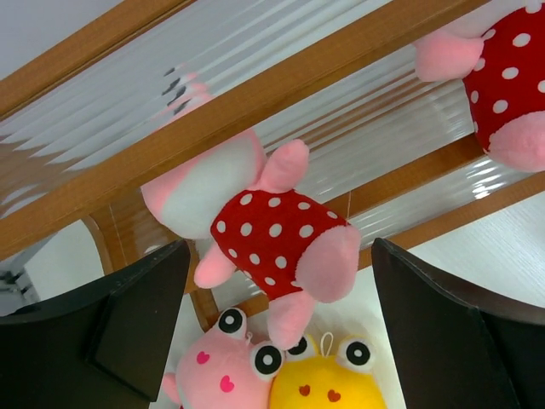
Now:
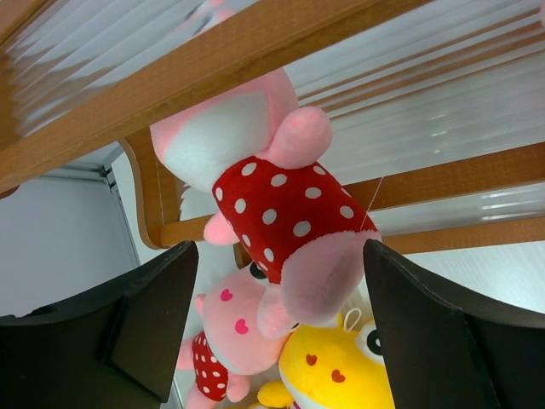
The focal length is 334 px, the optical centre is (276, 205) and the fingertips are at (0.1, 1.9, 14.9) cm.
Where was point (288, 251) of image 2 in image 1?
[300, 251]
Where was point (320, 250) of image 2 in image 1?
[326, 242]
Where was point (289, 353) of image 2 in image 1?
[278, 396]
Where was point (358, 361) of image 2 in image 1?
[346, 376]
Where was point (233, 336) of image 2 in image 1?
[219, 398]
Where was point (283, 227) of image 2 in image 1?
[290, 234]
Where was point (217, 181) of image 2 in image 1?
[217, 216]
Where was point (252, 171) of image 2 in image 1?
[250, 200]
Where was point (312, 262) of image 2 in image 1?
[323, 253]
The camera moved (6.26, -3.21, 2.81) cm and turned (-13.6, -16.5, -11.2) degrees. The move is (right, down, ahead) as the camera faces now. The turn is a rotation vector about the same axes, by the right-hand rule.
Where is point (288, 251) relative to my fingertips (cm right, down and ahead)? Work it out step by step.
Match in image 1: (300, 251)
Lens distortion: small
Without the rotation = (300, 251) rotated by (13.6, 16.5, 11.2) degrees = (399, 186)
Parallax in x = 399 - 288 = 111 px
Pixels from centre = 399 - 276 = 123 px
Depth = (focal length * move right - pixels from centre * move ahead) / parallax = (334 * 6.26 - 123 * 2.81) / 111 = (2090.84 - 345.63) / 111 = 1745.21 / 111 = 15.7 cm
Right of the camera = (x - centre x) * depth / focal length = (288 - 276) * 15.7 / 334 = 0.6 cm
Down from the camera = (y - centre y) * depth / focal length = (251 - 205) * 15.7 / 334 = 2.2 cm
Offset = (right, down, depth) - fingertips = (0.6, 2.2, 15.7) - (0.1, 1.9, 14.9) = (0.5, 0.3, 0.8) cm
Between the fingers? yes
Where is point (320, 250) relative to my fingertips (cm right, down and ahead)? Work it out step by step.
Match in image 1: (326, 242)
Lens distortion: small
Without the rotation = (326, 242) rotated by (13.6, 16.5, 11.2) degrees = (430, 182)
Parallax in x = 430 - 320 = 110 px
Pixels from centre = 430 - 276 = 154 px
Depth = (focal length * move right - pixels from centre * move ahead) / parallax = (334 * 6.26 - 154 * 2.81) / 110 = (2090.84 - 432.74) / 110 = 1658.1 / 110 = 15.1 cm
Right of the camera = (x - centre x) * depth / focal length = (320 - 276) * 15.1 / 334 = 2.0 cm
Down from the camera = (y - centre y) * depth / focal length = (250 - 205) * 15.1 / 334 = 2.0 cm
Offset = (right, down, depth) - fingertips = (2.0, 2.0, 15.1) - (0.1, 1.9, 14.9) = (1.9, 0.1, 0.2) cm
Between the fingers? yes
